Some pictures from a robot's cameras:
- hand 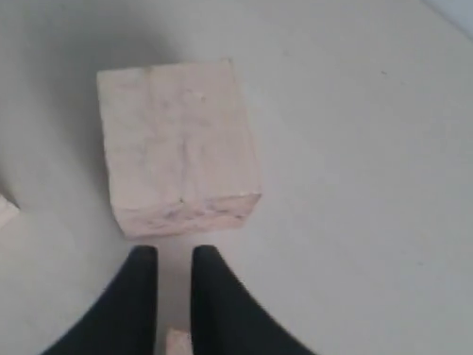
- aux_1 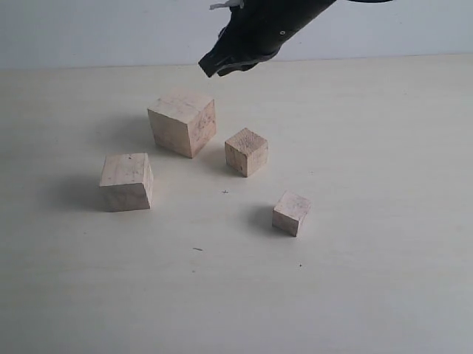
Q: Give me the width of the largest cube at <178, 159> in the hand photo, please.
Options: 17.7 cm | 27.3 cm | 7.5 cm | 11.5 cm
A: 7.5 cm
